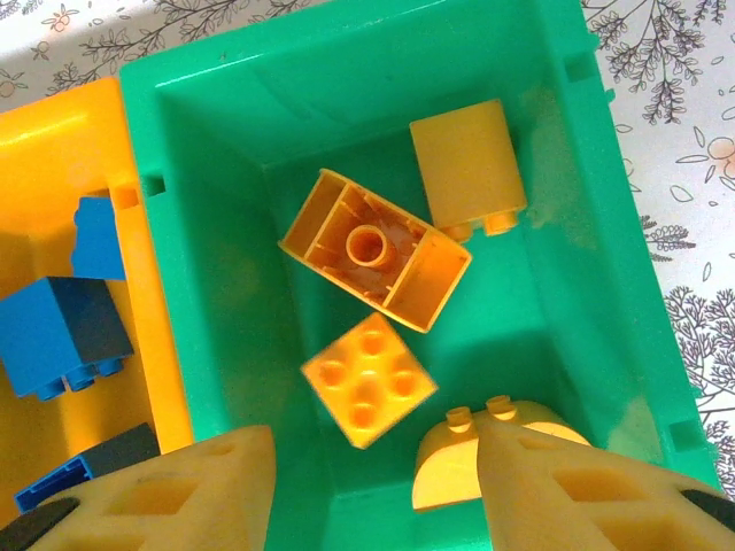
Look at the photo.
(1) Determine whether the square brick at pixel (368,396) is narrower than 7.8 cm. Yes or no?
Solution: yes
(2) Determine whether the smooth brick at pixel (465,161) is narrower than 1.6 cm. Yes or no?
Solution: no
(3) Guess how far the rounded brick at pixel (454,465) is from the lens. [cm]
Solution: 15.0 cm
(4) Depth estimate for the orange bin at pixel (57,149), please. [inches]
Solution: 5.4 in
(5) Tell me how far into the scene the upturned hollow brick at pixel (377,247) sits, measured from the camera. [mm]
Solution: 153 mm
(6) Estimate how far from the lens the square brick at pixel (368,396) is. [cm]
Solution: 14.4 cm
